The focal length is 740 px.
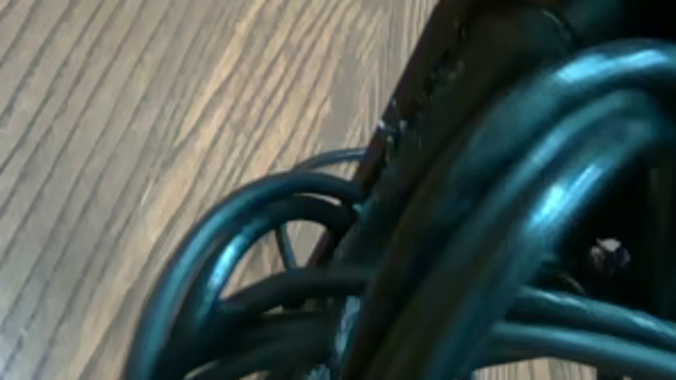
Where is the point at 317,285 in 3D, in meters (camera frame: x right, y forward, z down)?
(-0.003, 0.117, 0.015)

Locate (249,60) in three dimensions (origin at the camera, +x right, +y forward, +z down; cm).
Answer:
(-4.0, 33.7, -6.0)

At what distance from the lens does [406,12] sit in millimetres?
430

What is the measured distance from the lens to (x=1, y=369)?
0.685ft

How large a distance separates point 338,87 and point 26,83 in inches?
5.61

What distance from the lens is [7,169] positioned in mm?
245

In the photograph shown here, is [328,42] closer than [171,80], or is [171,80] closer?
[171,80]

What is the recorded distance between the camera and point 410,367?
3.11 inches

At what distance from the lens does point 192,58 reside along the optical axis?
0.319 meters

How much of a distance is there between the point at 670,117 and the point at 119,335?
7.19 inches

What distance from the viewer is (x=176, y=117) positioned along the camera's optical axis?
29.4 centimetres

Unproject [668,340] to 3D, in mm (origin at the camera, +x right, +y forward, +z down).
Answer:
(42, 93, 19)

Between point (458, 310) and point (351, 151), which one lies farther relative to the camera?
point (351, 151)

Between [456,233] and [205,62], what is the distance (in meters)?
0.256

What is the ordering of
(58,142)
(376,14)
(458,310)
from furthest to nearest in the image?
(376,14) > (58,142) > (458,310)

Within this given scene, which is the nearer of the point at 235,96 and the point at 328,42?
the point at 235,96

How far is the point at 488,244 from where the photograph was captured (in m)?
0.081

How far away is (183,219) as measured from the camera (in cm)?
26.8

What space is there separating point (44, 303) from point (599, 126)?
0.610 feet

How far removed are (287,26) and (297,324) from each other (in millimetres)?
268

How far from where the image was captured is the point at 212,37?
0.333 meters

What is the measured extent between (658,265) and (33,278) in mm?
184

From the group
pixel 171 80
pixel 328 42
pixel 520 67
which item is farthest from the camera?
pixel 328 42
